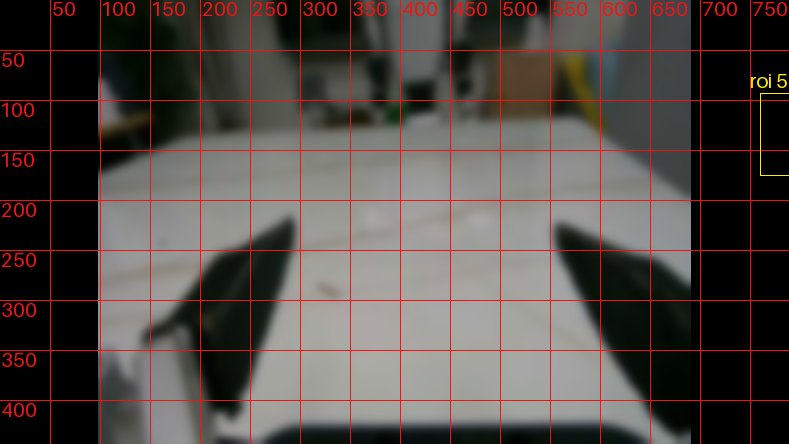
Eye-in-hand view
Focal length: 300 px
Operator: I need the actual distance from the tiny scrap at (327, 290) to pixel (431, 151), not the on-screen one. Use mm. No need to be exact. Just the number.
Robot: 463
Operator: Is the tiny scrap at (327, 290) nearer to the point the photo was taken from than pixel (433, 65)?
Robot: Yes.
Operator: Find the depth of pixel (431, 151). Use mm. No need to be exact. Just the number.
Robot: 760
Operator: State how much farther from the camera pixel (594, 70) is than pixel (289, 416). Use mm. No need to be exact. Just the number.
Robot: 1741
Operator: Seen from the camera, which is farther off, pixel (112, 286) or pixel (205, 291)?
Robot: pixel (112, 286)
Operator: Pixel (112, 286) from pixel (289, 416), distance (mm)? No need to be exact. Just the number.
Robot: 365
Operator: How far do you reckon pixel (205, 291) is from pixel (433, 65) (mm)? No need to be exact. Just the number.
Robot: 1001
